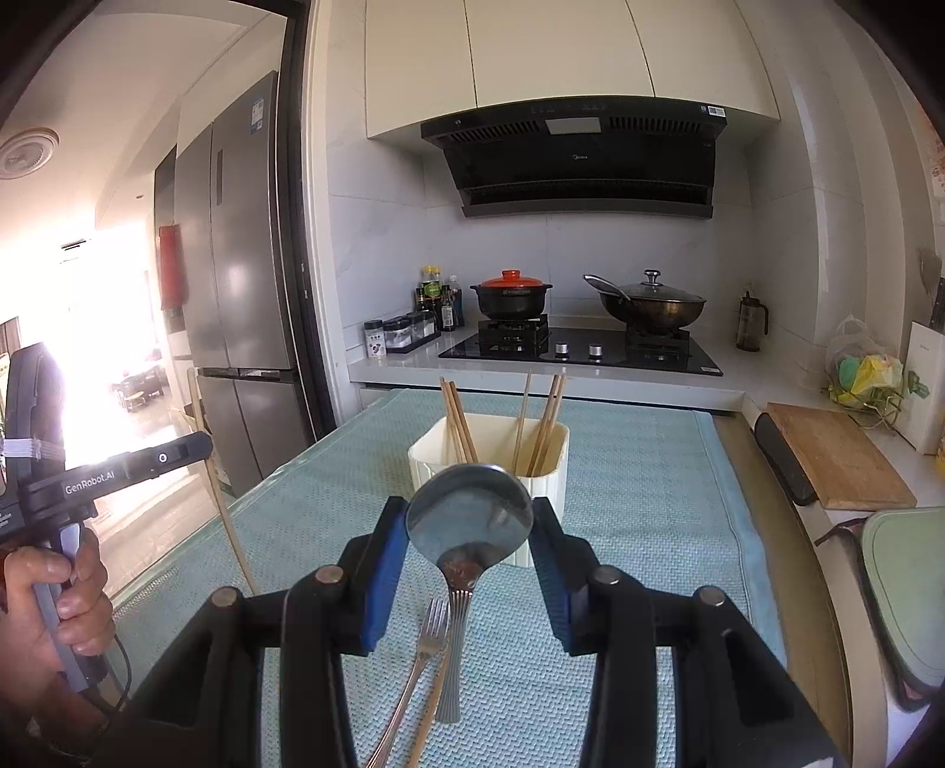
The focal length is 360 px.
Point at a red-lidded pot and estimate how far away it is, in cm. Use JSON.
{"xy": [512, 292], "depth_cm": 99.4}
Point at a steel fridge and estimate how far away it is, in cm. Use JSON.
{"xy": [235, 266], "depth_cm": 99.1}
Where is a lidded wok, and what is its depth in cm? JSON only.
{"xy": [653, 303], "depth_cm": 79.8}
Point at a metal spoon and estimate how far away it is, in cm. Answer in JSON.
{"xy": [464, 569], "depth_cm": 10.8}
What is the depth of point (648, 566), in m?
0.347
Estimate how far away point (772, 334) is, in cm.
81.0
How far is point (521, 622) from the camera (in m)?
0.308
